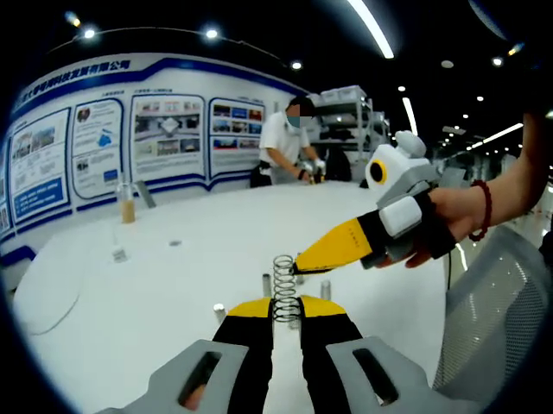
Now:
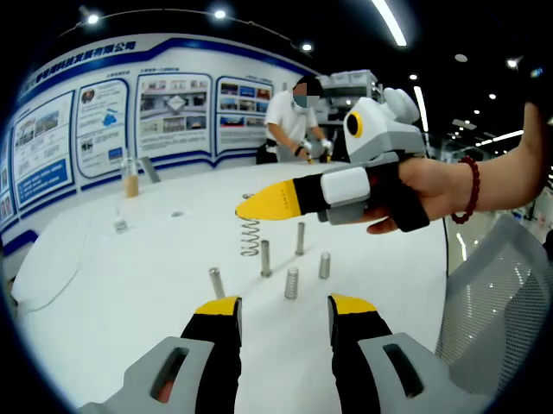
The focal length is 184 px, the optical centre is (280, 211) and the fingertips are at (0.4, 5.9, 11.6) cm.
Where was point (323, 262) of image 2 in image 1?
[324, 290]
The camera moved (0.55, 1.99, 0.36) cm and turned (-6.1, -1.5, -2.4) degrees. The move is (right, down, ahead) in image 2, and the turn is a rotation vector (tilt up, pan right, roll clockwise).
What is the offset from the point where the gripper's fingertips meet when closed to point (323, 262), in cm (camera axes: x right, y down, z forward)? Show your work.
In image 1: (324, 290)
Lens distortion: small
Without the rotation = (324, 290) rotated by (6.1, 1.5, 2.4) degrees = (324, 270)
Parallax in y = 270 - 262 = 8 px, too small to triangulate
Estimated depth ≈ 27.4 cm
Right of the camera ≈ 6.7 cm
Down from the camera ≈ 8.0 cm
Offset = (right, down, depth) - fingertips = (6.7, 8.0, 27.4) - (0.4, 5.9, 11.6) = (6.3, 2.1, 15.8) cm
Between the fingers? no
